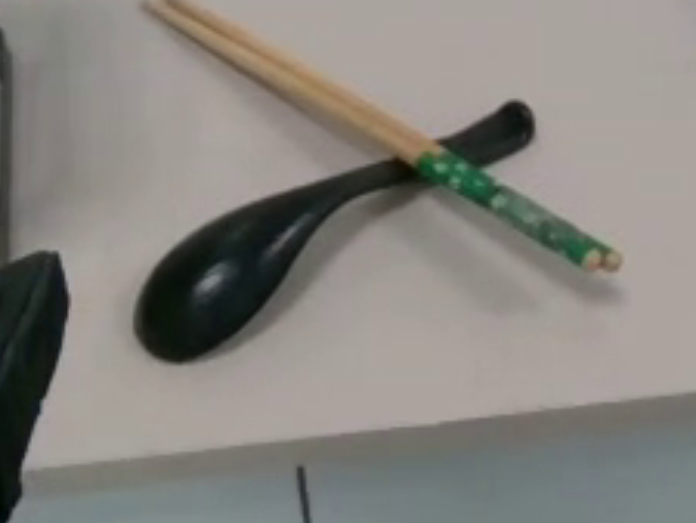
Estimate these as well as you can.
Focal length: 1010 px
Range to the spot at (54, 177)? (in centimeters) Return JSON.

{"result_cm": 36.3}

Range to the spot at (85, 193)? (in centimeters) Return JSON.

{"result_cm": 35.8}

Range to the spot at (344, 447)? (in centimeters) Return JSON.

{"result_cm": 29.1}

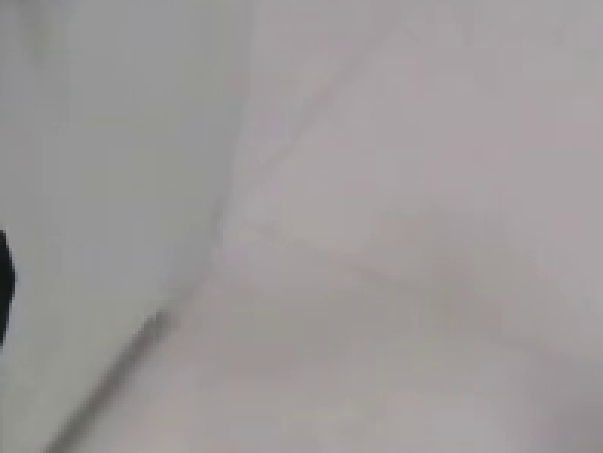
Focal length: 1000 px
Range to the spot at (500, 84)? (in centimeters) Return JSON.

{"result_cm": 165.6}

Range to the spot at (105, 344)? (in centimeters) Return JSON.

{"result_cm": 87.3}

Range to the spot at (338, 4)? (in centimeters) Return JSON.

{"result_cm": 178.6}

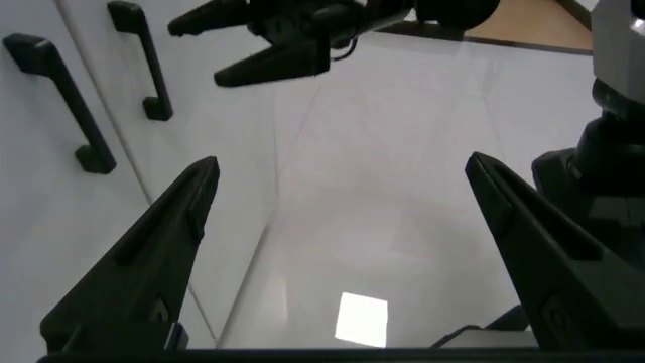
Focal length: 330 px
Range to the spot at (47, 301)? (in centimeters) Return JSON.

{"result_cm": 24.2}

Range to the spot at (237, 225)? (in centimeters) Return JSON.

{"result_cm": 62.8}

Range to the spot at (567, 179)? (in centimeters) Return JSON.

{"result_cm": 40.1}

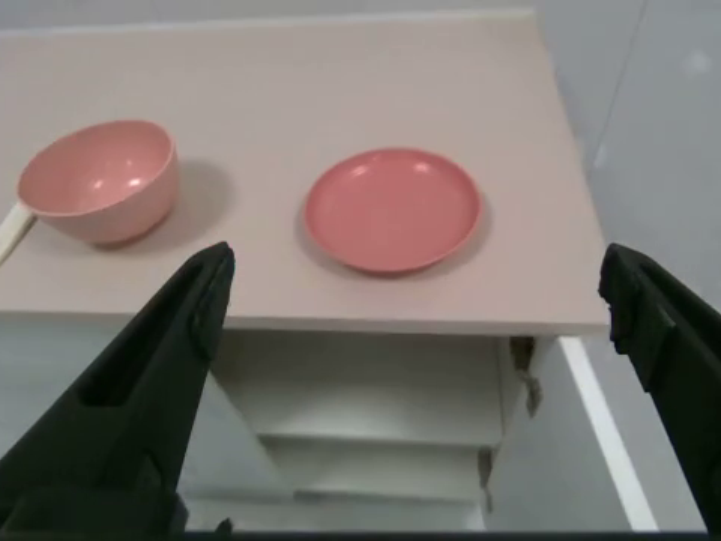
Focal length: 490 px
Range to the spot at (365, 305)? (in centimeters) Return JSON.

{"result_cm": 41.4}

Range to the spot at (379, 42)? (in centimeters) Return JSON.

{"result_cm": 73.0}

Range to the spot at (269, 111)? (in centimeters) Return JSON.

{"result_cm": 63.2}

